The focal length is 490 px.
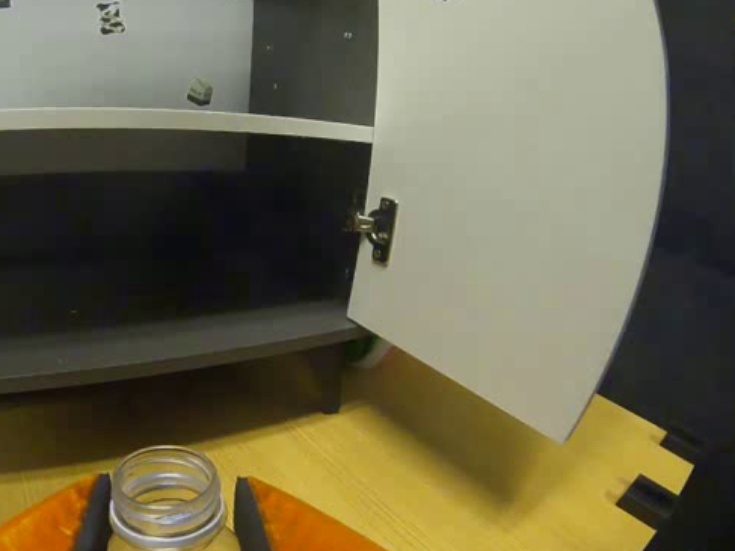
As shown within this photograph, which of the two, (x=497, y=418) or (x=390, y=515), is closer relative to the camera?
(x=390, y=515)

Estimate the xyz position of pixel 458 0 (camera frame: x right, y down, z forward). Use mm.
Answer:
(95, -233, 319)

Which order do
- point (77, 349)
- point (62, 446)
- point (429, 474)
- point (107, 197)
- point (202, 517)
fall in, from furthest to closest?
point (107, 197) > point (429, 474) > point (62, 446) > point (77, 349) > point (202, 517)

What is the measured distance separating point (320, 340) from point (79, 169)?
33.4 centimetres

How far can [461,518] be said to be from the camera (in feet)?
1.211

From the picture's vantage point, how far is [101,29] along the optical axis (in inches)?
16.67

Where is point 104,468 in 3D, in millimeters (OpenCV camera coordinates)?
(-198, 183, 318)

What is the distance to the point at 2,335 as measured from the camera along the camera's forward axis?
27.4 cm

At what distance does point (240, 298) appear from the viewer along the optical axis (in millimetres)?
430

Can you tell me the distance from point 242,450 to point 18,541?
329 mm

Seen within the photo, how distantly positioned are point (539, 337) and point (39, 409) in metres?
0.423

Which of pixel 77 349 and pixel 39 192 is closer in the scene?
pixel 77 349

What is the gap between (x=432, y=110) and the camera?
356 mm

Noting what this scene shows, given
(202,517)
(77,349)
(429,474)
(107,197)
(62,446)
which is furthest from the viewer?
(107,197)

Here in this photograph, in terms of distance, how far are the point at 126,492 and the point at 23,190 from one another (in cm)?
45.6

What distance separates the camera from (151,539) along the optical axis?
0.329ft

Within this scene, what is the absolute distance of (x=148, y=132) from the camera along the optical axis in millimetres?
480

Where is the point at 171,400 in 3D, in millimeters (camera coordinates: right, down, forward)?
(-184, 141, 426)

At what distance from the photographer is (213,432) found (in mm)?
402

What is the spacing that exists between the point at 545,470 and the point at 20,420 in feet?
1.723

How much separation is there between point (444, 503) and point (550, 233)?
265mm

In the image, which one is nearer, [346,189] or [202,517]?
[202,517]

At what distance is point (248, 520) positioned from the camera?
0.116 meters
